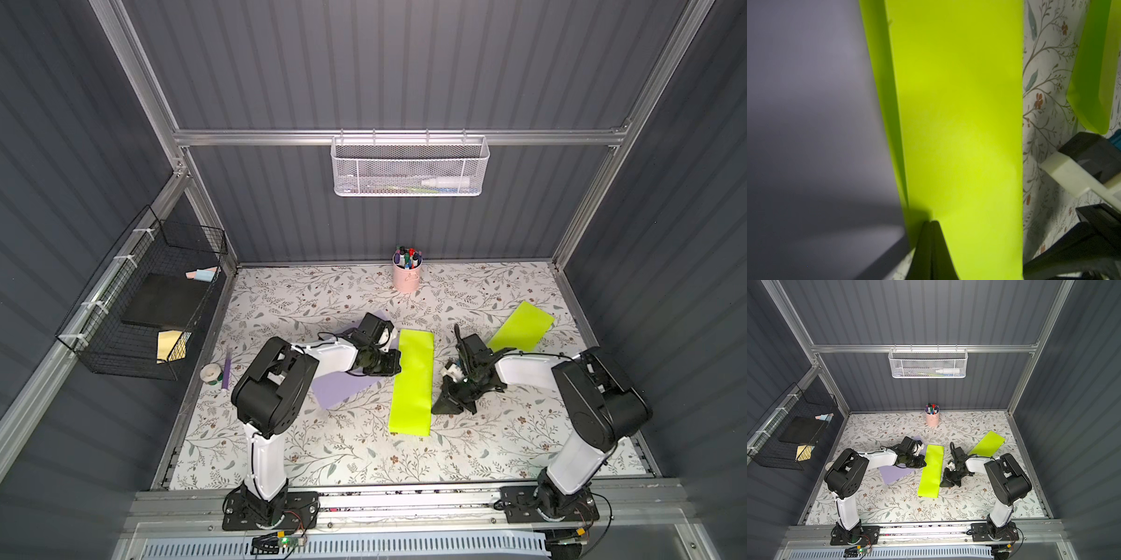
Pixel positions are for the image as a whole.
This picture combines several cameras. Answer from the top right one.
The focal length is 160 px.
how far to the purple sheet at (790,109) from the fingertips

8.8 centimeters

